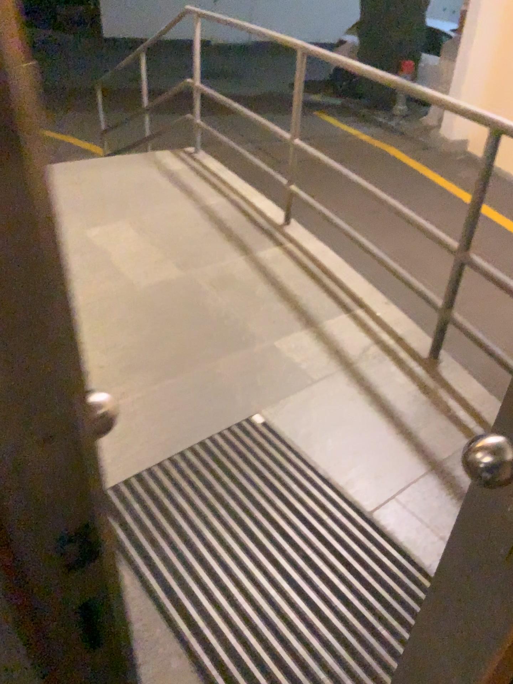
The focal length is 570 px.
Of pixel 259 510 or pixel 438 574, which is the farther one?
pixel 259 510

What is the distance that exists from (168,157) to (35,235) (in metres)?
4.15

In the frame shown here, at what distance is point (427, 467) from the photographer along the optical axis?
6.09 ft

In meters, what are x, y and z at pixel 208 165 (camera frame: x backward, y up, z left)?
(-4.05, 1.19, 0.33)

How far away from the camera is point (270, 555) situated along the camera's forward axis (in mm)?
1562

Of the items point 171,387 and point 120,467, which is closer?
point 120,467

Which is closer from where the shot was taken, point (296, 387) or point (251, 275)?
point (296, 387)

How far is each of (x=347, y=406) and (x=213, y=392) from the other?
1.60ft

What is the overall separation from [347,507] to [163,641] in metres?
0.64

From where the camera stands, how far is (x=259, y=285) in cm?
275

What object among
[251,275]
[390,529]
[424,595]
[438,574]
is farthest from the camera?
[251,275]

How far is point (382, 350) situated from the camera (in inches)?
92.6

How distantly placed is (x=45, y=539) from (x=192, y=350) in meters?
1.93

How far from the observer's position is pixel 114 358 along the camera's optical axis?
2215 millimetres

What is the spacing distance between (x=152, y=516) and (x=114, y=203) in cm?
234

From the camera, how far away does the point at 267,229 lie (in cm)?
327

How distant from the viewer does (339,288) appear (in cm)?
275

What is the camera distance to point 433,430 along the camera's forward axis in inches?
78.2

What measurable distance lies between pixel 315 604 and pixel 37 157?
4.74ft

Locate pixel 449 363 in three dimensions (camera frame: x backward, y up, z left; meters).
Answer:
(-2.34, -0.12, -0.79)

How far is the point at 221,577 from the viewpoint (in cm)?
150

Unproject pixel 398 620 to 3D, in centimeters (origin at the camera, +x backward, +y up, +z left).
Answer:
(-142, -71, -35)

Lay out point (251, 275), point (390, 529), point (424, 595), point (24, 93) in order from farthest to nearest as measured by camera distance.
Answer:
point (251, 275) > point (390, 529) > point (424, 595) > point (24, 93)
